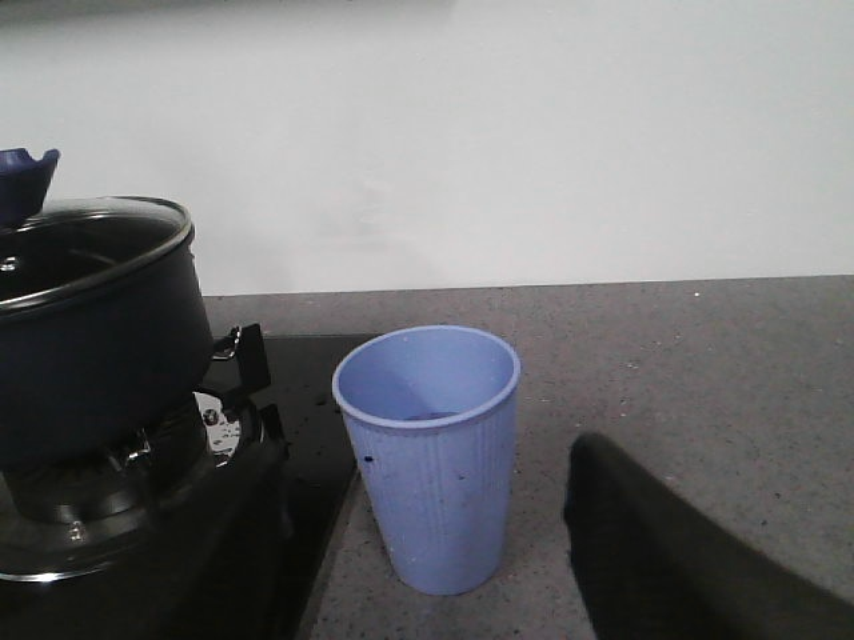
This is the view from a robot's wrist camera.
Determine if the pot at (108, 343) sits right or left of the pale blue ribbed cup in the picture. left
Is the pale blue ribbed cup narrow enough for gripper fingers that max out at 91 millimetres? yep
